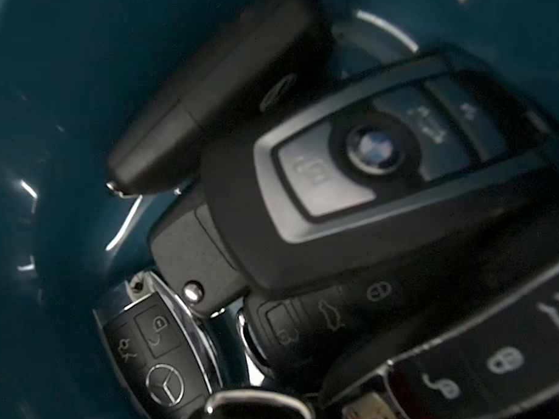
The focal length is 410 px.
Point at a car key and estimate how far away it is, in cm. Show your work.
Location: (266, 51)
Edges: (111, 188), (319, 7)
Size in the image = sqrt((319 - 111)^2 + (188 - 7)^2) = 276 px
Physical size ≈ 6.1 cm
Distance from the camera = focal length * physical size / size in the image = 410 * 6.1 / 276 = 9.1 cm
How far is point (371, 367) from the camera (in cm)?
8.8
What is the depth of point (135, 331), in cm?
12.7
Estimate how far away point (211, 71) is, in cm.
9.0
